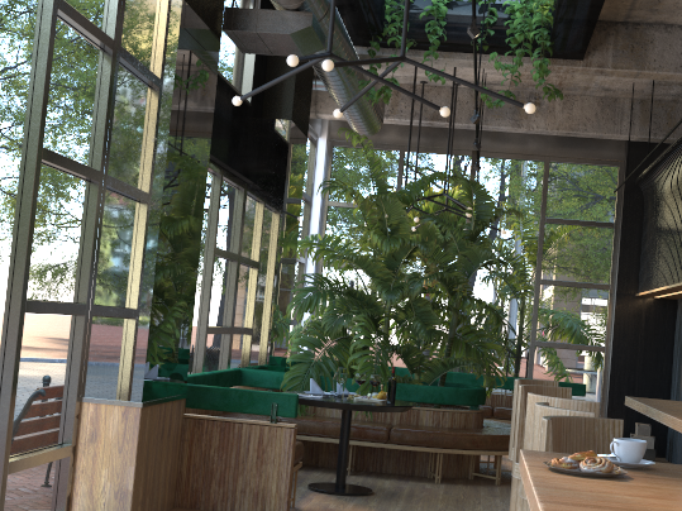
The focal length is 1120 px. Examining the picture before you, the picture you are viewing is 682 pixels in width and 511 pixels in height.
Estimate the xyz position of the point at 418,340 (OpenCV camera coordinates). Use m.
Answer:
(0.77, 0.85, 11.11)

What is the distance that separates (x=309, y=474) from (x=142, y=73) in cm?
435

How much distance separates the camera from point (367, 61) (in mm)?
5933

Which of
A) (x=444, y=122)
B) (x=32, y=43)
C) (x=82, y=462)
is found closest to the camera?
(x=32, y=43)

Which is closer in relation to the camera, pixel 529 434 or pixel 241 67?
pixel 529 434

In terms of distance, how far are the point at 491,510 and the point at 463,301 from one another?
9.50 ft

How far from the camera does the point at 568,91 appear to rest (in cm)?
1381

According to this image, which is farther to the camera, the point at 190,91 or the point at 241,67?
the point at 241,67

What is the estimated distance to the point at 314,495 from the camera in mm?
8816

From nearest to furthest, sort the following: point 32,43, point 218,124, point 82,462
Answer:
point 32,43
point 82,462
point 218,124

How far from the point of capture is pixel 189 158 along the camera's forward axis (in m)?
7.43

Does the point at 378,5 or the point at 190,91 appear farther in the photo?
the point at 378,5

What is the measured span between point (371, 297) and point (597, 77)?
3.95m

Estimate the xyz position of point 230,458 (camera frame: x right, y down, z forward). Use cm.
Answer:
(-75, 140, 776)

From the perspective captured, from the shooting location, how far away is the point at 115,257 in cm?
692

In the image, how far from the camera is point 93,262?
6899mm

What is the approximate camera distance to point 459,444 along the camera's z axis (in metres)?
10.0

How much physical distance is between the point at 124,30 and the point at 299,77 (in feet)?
14.0

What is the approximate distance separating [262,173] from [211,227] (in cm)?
122

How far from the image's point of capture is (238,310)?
35.7 ft

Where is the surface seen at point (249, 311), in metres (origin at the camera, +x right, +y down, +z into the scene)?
(-0.88, 0.54, 10.86)

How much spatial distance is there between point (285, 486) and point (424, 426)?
289 centimetres

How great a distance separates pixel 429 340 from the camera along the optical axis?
10.5 meters
